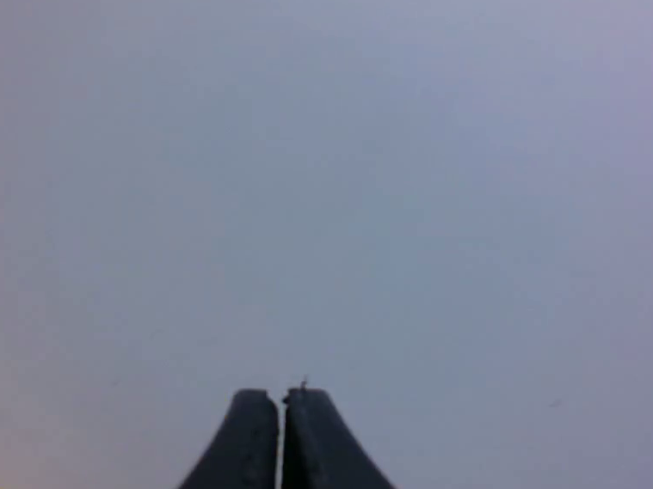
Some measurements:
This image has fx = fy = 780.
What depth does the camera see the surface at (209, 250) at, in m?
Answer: Around 0.608 m.
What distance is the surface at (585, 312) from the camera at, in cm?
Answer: The camera is 66.8 cm from the surface at (585, 312).
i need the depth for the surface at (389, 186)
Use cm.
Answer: 62.5 cm.
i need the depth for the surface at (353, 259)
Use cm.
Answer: Depth: 62.9 cm.
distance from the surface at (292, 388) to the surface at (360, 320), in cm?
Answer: That's roughly 7.8 cm.
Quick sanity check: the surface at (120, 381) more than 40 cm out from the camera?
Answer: yes
